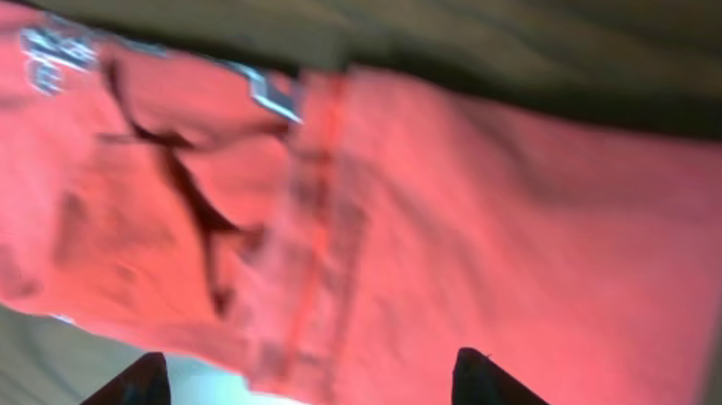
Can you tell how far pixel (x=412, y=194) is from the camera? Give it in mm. Estimated at 218mm.
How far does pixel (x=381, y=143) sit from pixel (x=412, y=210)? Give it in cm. approx 3.2cm
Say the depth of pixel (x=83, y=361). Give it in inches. I'd say 11.0in.
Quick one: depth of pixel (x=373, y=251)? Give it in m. Its depth is about 0.220m.
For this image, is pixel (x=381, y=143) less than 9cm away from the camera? no
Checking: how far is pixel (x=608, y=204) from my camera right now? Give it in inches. 8.0in from the camera.
